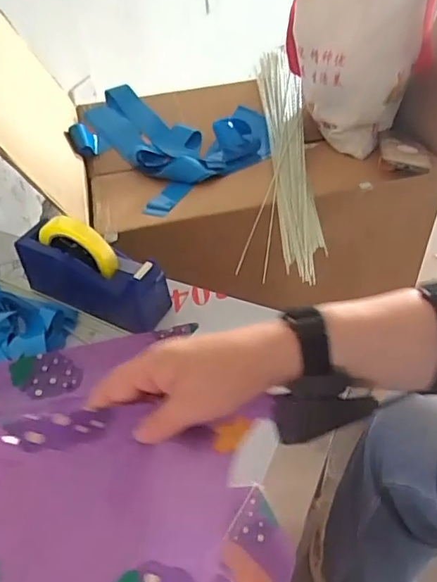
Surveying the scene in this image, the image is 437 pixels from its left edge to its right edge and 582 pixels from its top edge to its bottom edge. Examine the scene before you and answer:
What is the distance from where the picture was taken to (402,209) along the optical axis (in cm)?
85.4

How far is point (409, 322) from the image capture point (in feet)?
1.238

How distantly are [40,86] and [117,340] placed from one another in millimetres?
488

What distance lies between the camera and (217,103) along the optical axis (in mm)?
1111

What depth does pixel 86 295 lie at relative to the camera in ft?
2.409

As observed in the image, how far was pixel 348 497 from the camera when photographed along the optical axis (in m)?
0.812

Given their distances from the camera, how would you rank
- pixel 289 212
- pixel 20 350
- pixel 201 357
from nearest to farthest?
pixel 201 357, pixel 20 350, pixel 289 212

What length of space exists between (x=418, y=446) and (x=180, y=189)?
0.554 metres

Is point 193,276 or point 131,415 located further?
point 193,276

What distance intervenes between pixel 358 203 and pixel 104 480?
61.2 centimetres

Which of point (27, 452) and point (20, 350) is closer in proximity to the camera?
point (27, 452)

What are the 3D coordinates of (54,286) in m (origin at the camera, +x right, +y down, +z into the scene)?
(-0.225, -0.005, 0.751)

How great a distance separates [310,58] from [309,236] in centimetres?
33.8

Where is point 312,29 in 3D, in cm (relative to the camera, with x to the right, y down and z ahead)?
(14.9, -41.2, 84.4)

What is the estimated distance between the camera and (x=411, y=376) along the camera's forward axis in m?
0.388

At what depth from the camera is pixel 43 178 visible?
2.499 feet

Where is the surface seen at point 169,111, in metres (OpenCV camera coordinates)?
(-0.096, -0.360, 1.092)

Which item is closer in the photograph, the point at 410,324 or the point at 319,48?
the point at 410,324

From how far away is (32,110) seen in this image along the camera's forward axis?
0.847m

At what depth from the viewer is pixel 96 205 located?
2.827 feet

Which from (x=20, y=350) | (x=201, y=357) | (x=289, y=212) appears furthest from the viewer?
(x=289, y=212)

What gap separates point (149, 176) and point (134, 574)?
0.685 m

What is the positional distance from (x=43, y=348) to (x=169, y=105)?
1.989 ft
